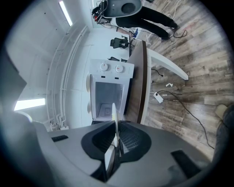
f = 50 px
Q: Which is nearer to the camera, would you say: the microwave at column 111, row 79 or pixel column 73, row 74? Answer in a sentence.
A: Between the microwave at column 111, row 79 and pixel column 73, row 74, the one that comes first in depth is the microwave at column 111, row 79.
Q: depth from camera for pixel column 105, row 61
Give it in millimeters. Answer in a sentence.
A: The estimated depth of pixel column 105, row 61 from the camera is 249mm.
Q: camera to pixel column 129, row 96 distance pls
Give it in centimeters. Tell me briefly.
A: Pixel column 129, row 96 lies at roughly 37.3cm from the camera.
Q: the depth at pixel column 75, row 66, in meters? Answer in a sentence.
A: Looking through the camera, pixel column 75, row 66 is about 2.071m away.
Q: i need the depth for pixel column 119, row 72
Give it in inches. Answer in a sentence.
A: Seen from the camera, pixel column 119, row 72 lies at a depth of 10.6in.
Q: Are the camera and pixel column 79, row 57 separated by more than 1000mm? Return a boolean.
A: True
